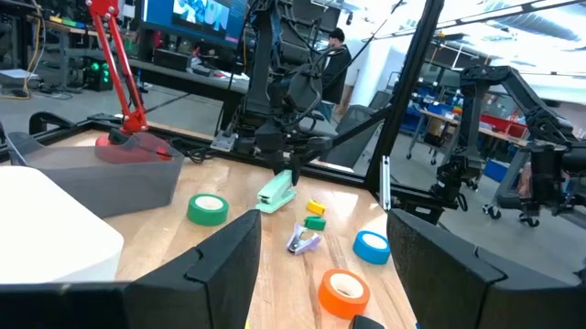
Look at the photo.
The side of the gripper that the green tape at (208, 206) is on is the left.
For the fingertips to be even with the green tape at (208, 206), the arm must advance 31.9cm.
